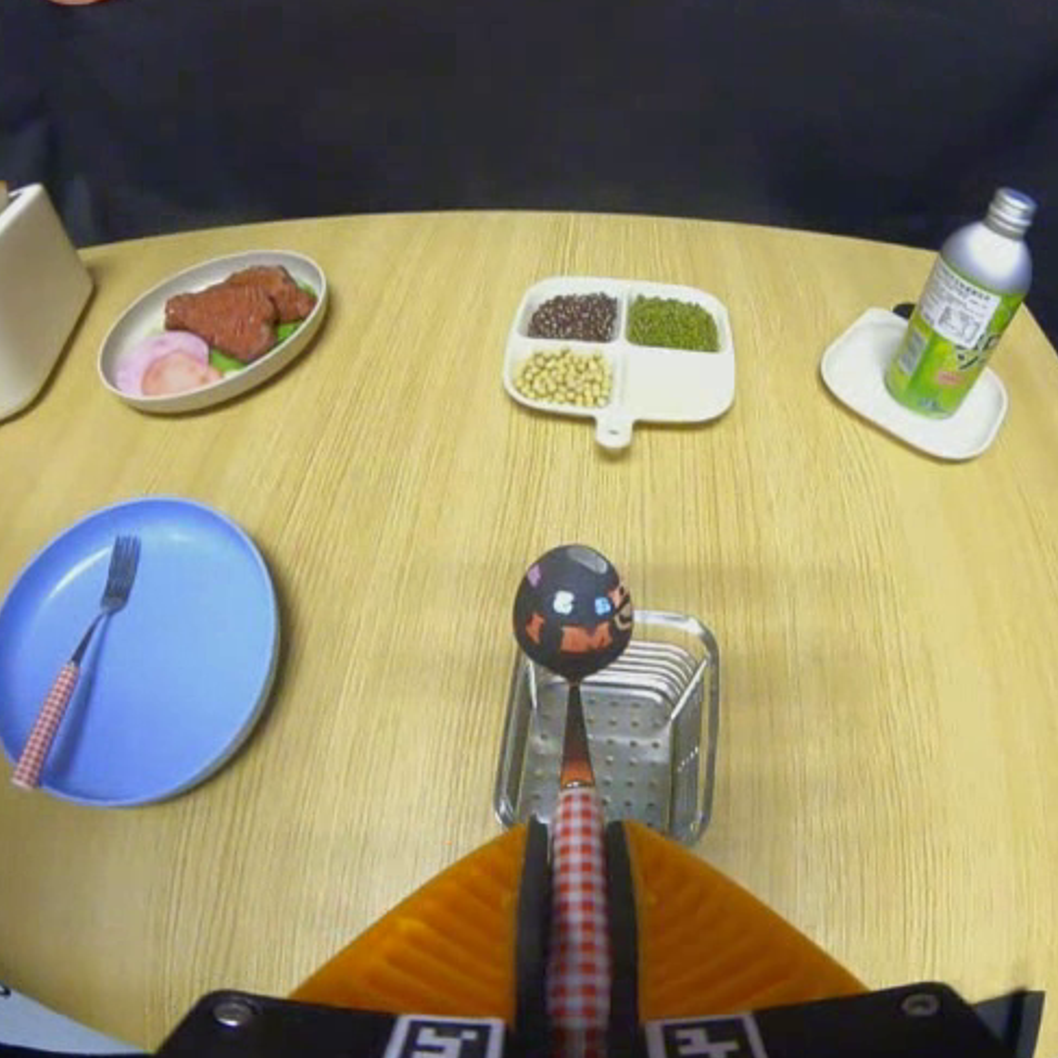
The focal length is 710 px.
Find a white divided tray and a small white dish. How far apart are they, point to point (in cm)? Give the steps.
White divided tray: at (672, 387), depth ≈ 45.4 cm
Small white dish: at (854, 361), depth ≈ 48.3 cm
Offset in the image plane ≈ 14.7 cm
Depth offset = 48.3 - 45.4 = 2.9 cm
Straight-line distance = sqrt(offset in the image plane^2 + depth offset^2) = sqrt(14.7^2 + 2.9^2) = 15.0 cm
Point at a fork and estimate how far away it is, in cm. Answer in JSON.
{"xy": [120, 550], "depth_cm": 38.0}
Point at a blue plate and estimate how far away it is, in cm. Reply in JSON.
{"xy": [170, 702], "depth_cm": 33.0}
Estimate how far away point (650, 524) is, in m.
0.41
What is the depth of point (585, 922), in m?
0.11
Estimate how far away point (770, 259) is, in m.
0.58
